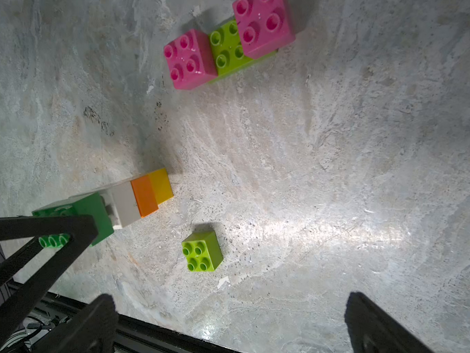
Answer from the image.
- Hand cam up/down from the gripper's centerline for the pink-and-lime bricks near (190, 58): up
- the pink-and-lime bricks near (190, 58) lateral offset relative to the gripper: 0.029 metres left
- the pink-and-lime bricks near (190, 58) range from camera: 0.174 metres
